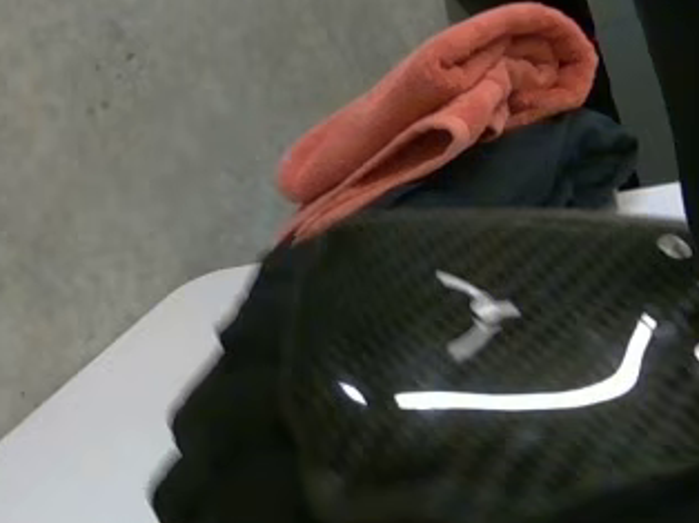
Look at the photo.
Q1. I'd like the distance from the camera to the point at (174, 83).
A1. 98cm

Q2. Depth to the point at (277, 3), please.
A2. 118cm

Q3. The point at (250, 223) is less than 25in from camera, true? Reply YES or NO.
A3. NO

